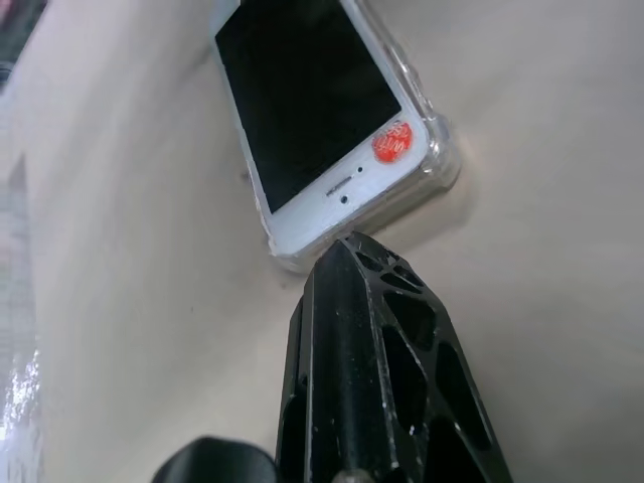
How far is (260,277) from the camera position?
0.474ft

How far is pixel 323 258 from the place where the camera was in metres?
0.08

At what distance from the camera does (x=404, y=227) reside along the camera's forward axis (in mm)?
113

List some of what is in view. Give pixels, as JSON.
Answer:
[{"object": "clear plastic phone case", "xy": [441, 167]}]

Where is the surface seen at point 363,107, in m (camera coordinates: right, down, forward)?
(0.012, -0.040, 0.116)

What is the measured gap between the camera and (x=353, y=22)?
0.12 metres

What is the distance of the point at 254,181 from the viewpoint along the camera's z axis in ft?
0.46

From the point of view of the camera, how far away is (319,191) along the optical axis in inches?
4.80

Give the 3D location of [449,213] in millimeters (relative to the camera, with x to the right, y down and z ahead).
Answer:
(34, -8, 106)

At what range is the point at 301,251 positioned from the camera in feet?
0.40

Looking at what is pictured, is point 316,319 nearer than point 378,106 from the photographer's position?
Yes

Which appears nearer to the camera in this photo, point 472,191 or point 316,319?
point 316,319

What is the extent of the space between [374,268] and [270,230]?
2.45 inches

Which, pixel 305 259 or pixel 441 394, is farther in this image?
pixel 305 259

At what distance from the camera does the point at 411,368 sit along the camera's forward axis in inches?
2.40
